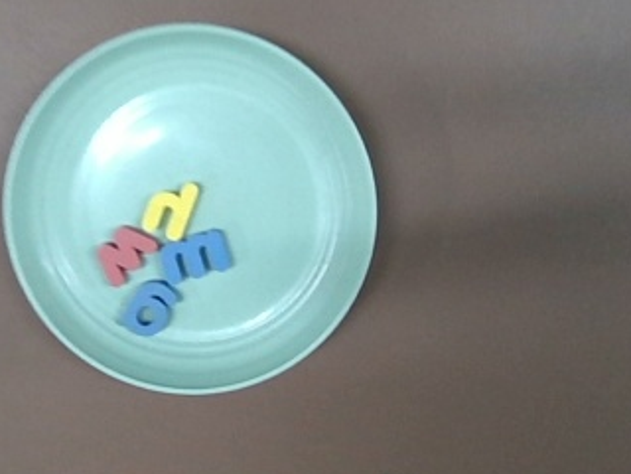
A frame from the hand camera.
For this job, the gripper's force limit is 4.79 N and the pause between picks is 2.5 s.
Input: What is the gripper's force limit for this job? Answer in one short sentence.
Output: The gripper's force limit is 4.79 N.
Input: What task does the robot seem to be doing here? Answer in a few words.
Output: Picking or placing small foam shapes
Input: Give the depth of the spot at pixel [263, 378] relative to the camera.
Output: 42.2 centimetres from the camera.
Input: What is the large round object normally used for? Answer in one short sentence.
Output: It is normally used for serving or holding food.
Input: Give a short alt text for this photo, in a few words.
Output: Colourful foam characters on a round plate
